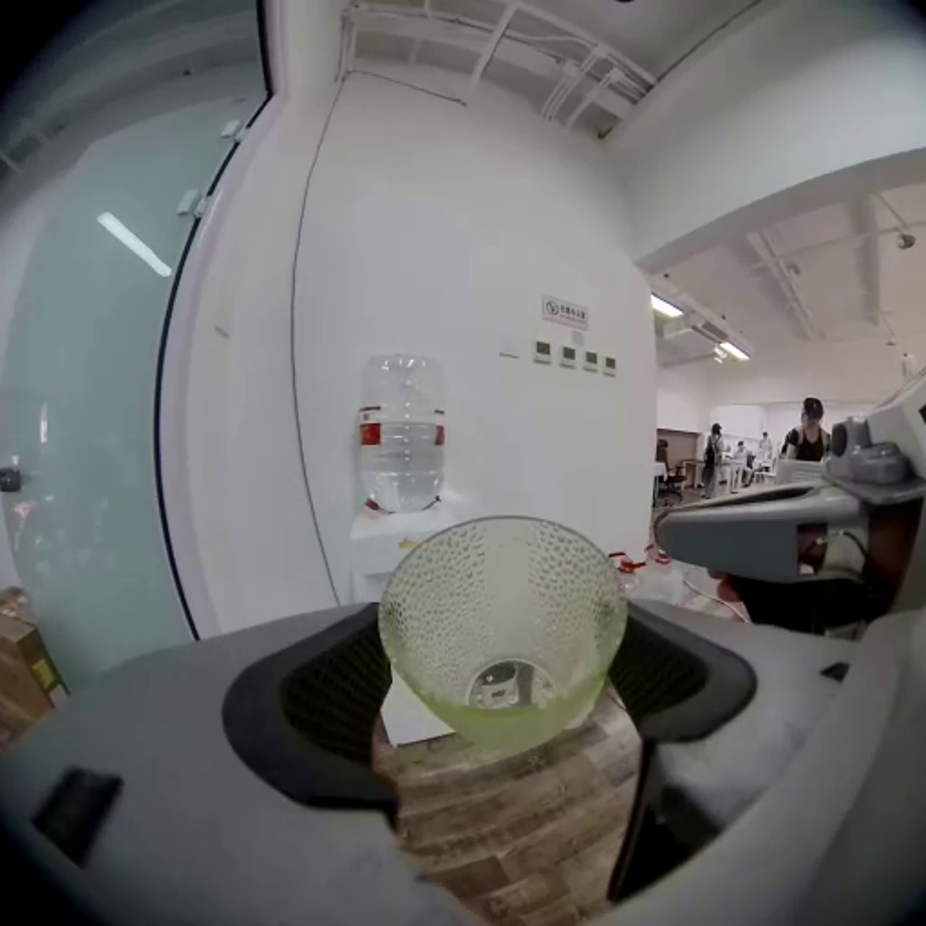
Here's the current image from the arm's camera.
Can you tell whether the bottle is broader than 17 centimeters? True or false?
True
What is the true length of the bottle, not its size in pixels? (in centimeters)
~43.4 centimeters
